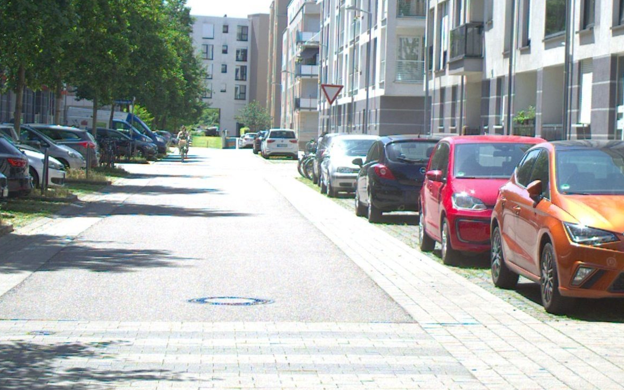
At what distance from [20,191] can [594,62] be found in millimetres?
13297

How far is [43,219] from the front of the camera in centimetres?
2967

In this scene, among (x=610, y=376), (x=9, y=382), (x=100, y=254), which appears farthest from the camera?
(x=100, y=254)

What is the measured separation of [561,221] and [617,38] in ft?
67.8

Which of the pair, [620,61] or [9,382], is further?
[620,61]

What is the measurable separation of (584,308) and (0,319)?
4754 mm

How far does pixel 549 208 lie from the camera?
16.1m

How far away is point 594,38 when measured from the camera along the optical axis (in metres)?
37.7

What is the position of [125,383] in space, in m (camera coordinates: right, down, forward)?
(-1.13, 1.14, 11.09)

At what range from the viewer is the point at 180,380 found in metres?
11.2

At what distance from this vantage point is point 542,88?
45418 mm

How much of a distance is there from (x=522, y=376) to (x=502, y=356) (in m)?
1.02

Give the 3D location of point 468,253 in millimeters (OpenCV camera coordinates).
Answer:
(1754, 652, 20655)

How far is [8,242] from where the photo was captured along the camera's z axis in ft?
77.9

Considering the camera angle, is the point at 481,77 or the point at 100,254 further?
the point at 481,77

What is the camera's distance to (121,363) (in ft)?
39.6

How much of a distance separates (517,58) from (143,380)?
37576mm

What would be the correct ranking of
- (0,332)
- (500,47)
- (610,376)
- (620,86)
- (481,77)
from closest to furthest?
1. (610,376)
2. (0,332)
3. (620,86)
4. (500,47)
5. (481,77)

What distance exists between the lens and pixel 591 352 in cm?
1294

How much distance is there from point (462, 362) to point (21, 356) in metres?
2.97

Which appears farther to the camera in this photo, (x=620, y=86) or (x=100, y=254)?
(x=620, y=86)

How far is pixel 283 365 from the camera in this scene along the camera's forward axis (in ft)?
39.2

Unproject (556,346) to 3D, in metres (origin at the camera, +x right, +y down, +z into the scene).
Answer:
(1.76, 1.08, 13.31)
